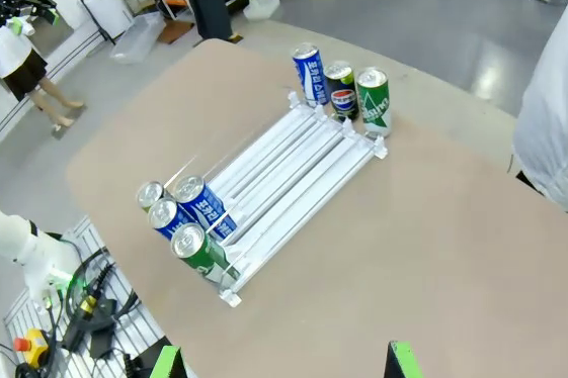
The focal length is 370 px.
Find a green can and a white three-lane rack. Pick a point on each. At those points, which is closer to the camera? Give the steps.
Green can: at (372, 81), depth ≈ 55.0 cm
White three-lane rack: at (289, 172), depth ≈ 66.4 cm
Depths: 55.0 < 66.4
Closer to the camera: green can
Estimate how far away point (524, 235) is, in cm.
50.3
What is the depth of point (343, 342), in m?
0.512
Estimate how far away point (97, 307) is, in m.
0.816
